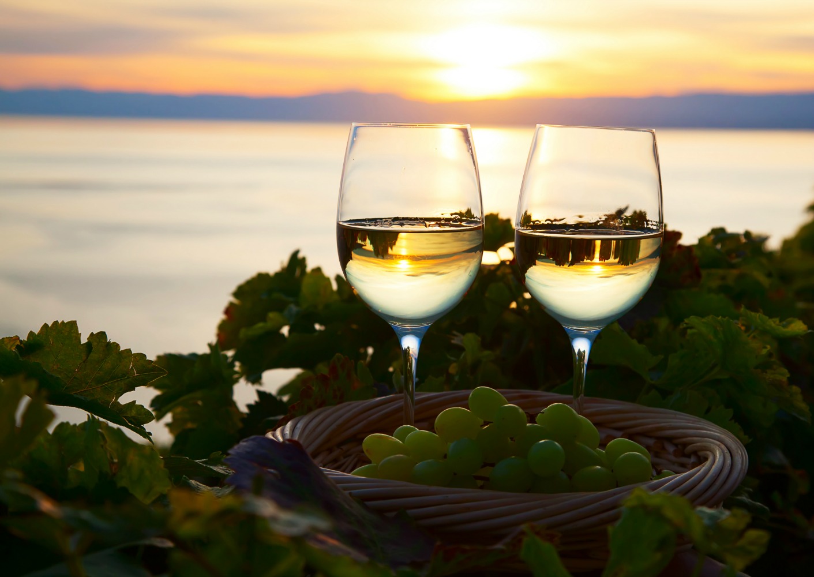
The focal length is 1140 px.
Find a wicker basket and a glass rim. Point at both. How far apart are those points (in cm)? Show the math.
Wicker basket: pixel (513, 510), depth ≈ 52.6 cm
Glass rim: pixel (409, 125), depth ≈ 70.3 cm
Gap in the image plane ≈ 20.8 cm
Depth gap = 70.3 − 52.6 = 17.7 cm
Straight-line distance = √(gap in the image plane² + depth gap²) = √(20.8² + 17.7²) = 27.3 cm
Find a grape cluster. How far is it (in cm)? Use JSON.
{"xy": [506, 450], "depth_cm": 61.7}
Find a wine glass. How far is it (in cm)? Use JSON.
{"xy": [409, 228], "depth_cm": 70.4}
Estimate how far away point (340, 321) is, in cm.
86.8
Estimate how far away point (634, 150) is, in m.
0.72
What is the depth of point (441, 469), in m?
0.59
